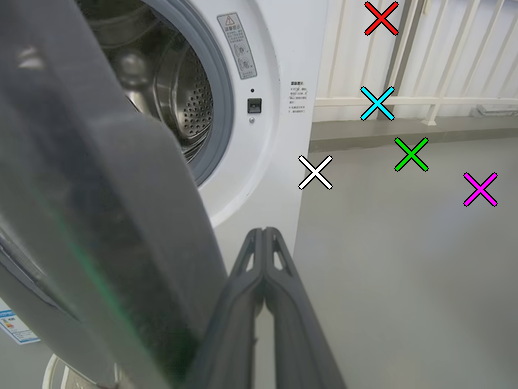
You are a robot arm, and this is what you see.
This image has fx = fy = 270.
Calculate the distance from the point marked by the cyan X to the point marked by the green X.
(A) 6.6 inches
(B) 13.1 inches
B

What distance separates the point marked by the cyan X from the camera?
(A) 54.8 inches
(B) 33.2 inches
A

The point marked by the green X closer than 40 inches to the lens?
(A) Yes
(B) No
B

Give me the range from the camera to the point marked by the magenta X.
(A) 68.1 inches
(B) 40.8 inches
B

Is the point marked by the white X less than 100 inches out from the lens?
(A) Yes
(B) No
A

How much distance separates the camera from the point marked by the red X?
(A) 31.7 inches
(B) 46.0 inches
B

